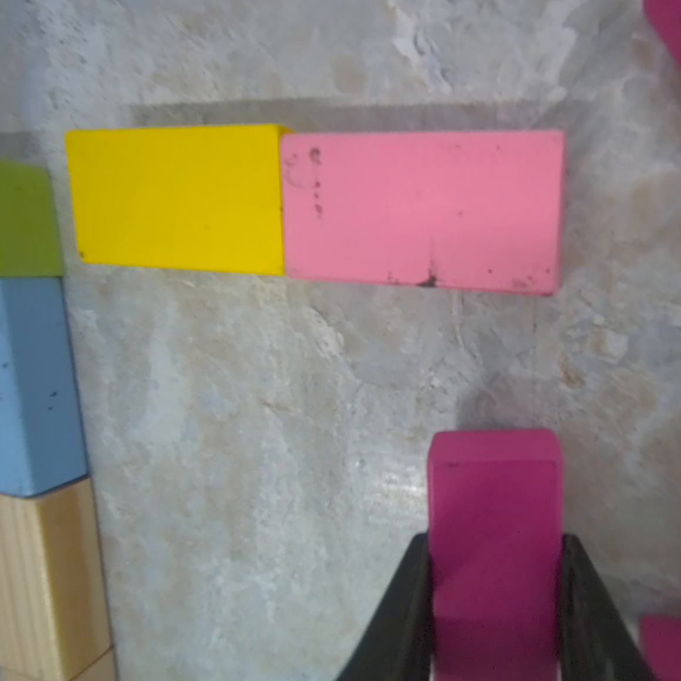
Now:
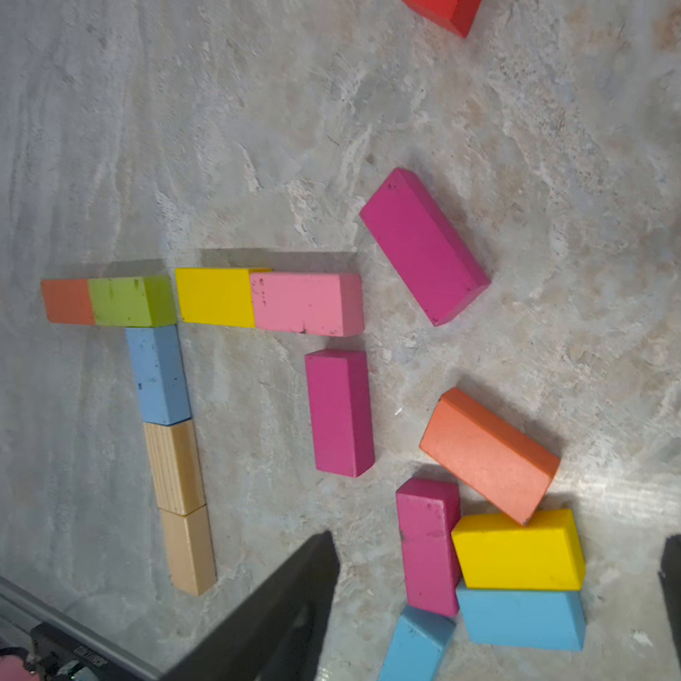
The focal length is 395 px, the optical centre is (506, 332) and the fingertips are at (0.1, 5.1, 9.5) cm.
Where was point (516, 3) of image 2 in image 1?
out of view
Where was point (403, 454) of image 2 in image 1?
[628, 566]
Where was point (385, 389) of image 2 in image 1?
[599, 423]
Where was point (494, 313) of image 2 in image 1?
out of view
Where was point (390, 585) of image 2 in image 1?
out of view
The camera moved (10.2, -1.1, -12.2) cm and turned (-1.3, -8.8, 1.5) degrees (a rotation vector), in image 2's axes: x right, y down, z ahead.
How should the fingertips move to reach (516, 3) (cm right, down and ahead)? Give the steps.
Same point in image 1: out of view, so can't triangulate
Depth by eye ≈ 16.1 cm
Right of the camera ≈ 0.5 cm
Down from the camera ≈ -12.5 cm
Offset = (right, down, depth) − fingertips = (0.5, -12.5, 16.1) − (0.1, 5.1, 9.5) = (0.4, -17.6, 6.6) cm
Between the fingers? no
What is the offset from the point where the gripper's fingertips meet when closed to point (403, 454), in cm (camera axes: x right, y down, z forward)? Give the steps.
Same point in image 1: (628, 566)
Lens distortion: small
Without the rotation = (628, 566) rotated by (1.3, 8.8, -1.5) degrees = (703, 564)
Parallax in x = 703 − 403 = 300 px
Pixels from centre = 703 − 506 = 197 px
Depth = (focal length × move right − pixels from centre × move ahead) ÷ parallax = (395 × 10.2 − 197 × (-12.2)) ÷ 300 = (4029 − (-2403.4)) ÷ 300 = 6432.4 ÷ 300 = 21.4 cm
Right of the camera ≈ -5.6 cm
Down from the camera ≈ 6.2 cm
Offset = (right, down, depth) − fingertips = (-5.6, 6.2, 21.4) − (0.1, 5.1, 9.5) = (-5.7, 1.1, 11.9) cm
Between the fingers? no
